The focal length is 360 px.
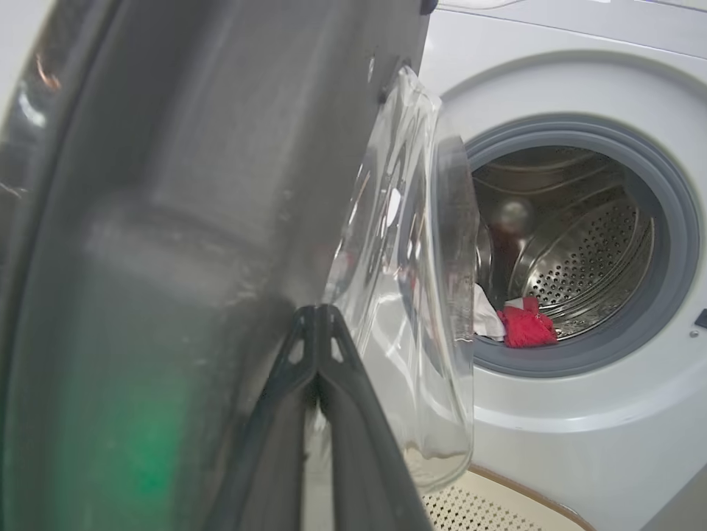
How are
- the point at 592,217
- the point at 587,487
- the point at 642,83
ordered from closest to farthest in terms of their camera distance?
the point at 642,83 → the point at 587,487 → the point at 592,217

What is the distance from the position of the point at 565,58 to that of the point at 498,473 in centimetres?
57.4

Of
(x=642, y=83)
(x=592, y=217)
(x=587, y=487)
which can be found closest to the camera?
(x=642, y=83)

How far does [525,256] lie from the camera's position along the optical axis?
815 mm

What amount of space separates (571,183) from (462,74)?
16.73 inches

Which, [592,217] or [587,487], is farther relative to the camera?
[592,217]

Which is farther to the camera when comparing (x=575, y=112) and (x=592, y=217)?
(x=592, y=217)

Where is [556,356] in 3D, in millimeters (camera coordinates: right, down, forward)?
(282, 128, 519)

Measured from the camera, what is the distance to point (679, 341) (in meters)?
0.460

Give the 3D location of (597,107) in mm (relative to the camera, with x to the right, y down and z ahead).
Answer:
(269, -174, 424)

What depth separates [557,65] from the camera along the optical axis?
0.423 m

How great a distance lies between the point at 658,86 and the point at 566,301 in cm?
50.4

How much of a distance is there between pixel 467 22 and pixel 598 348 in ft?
1.422

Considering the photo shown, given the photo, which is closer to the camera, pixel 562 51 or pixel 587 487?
pixel 562 51

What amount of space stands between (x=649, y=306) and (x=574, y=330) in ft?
0.318

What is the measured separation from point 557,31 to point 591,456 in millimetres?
543

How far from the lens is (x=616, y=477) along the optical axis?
0.512 meters

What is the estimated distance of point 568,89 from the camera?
0.427 meters

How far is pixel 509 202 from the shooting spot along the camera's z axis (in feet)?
2.630

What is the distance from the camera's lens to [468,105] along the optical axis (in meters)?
0.460

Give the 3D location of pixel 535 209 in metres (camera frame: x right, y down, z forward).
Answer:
(0.373, -0.113, 0.784)

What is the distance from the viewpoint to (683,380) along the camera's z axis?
463 millimetres

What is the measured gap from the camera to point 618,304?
1.632 feet
